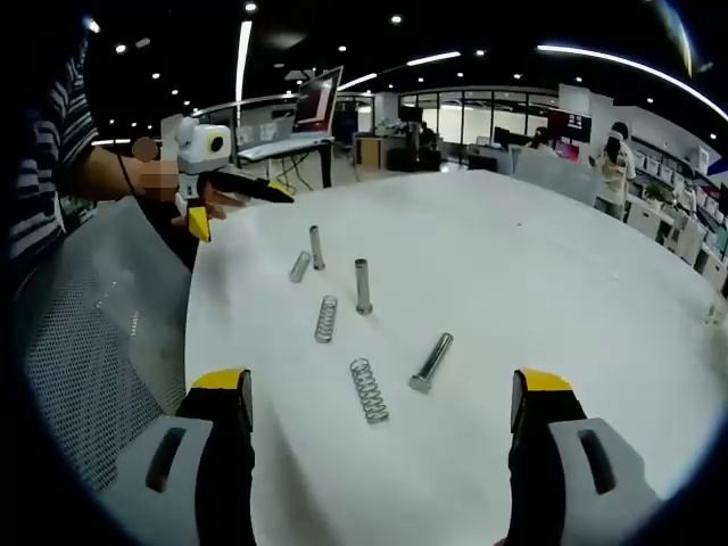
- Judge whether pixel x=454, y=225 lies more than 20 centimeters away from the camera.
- Yes.
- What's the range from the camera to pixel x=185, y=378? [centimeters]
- 16 centimeters.
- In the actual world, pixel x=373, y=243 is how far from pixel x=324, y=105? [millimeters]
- 571 millimeters.
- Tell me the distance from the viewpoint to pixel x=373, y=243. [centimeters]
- 37 centimeters.
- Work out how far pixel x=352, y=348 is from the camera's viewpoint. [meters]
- 0.20 meters.
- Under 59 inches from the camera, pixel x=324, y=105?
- Yes.
